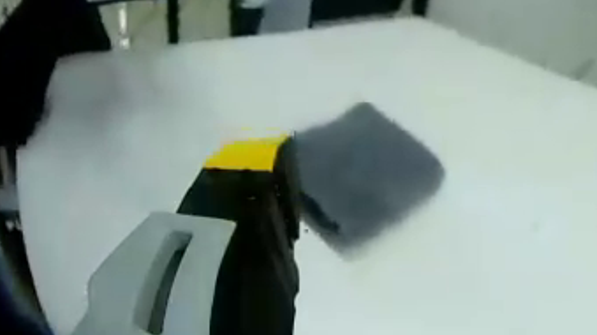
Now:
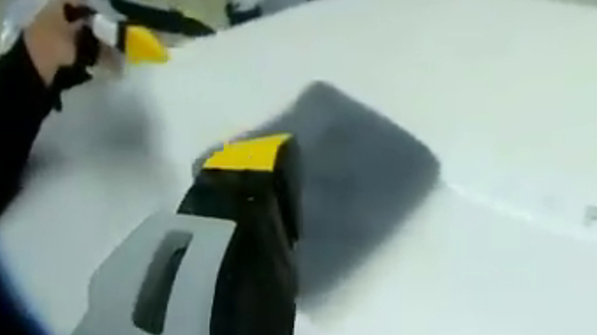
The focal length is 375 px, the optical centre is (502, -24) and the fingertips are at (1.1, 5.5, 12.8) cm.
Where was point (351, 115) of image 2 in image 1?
[384, 126]
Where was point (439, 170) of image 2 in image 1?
[444, 176]
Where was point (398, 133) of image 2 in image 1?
[417, 144]
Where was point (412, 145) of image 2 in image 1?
[427, 155]
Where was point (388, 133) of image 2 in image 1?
[413, 145]
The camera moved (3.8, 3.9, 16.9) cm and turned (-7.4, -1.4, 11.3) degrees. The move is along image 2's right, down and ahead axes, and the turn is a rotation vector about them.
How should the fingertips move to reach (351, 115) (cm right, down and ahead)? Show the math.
In image 1: (384, 126)
Lens distortion: too large to triangulate
Depth by eye ≈ 32.0 cm
Right of the camera ≈ -14.5 cm
Down from the camera ≈ 13.3 cm
From the fingertips = (right, down, depth) − fingertips = (-14.5, 13.3, 32.0) − (1.1, 5.5, 12.8) = (-15.6, 7.8, 19.2) cm
Between the fingers? no
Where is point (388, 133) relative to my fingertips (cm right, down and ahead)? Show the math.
In image 1: (413, 145)
Lens distortion: too large to triangulate
Depth by eye ≈ 31.1 cm
Right of the camera ≈ -10.5 cm
Down from the camera ≈ 14.4 cm
From the fingertips = (right, down, depth) − fingertips = (-10.5, 14.4, 31.1) − (1.1, 5.5, 12.8) = (-11.6, 8.9, 18.3) cm
Between the fingers? no
